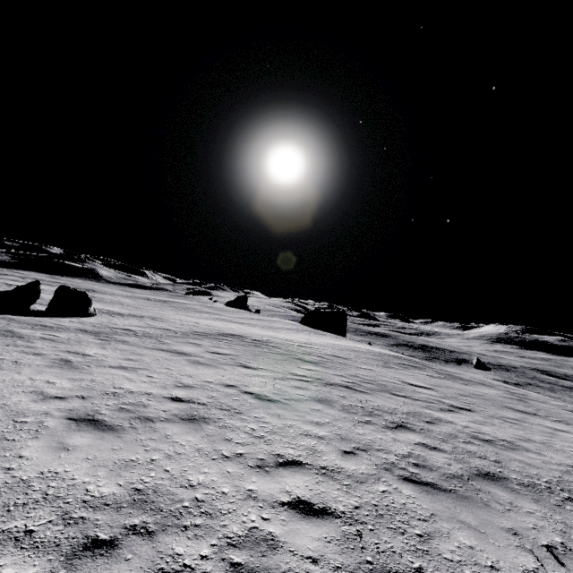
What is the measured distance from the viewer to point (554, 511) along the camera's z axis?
15.5 ft

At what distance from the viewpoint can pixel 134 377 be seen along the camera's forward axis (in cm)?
785

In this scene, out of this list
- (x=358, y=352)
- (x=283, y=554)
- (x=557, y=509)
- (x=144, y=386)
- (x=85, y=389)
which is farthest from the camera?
(x=358, y=352)

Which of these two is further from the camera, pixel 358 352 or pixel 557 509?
pixel 358 352

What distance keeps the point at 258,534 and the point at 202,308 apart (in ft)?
223

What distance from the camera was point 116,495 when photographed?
3.35m

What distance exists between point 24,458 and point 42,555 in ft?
5.79

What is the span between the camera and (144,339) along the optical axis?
14.4m

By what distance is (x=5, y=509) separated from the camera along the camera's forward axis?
2.91 meters

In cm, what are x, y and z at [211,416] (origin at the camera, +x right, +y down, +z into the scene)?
(-158, 275, 606)

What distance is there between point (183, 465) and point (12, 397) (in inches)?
154

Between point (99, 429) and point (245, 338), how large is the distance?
1658 cm

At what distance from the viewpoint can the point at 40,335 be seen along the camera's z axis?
11453 mm

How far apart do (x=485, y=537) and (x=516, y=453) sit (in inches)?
180

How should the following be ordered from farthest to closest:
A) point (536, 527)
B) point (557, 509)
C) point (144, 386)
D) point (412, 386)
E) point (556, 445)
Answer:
point (412, 386) → point (556, 445) → point (144, 386) → point (557, 509) → point (536, 527)

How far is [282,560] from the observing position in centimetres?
285

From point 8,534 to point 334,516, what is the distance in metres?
3.38

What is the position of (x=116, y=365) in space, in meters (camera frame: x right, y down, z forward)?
(-5.17, 2.42, 8.73)

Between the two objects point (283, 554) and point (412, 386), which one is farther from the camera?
point (412, 386)

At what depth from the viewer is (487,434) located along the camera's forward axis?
8.18 meters

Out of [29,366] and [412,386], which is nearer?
[29,366]

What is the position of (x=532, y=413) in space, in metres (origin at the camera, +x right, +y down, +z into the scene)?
(11.53, 5.94, 13.44)

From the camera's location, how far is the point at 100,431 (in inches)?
185
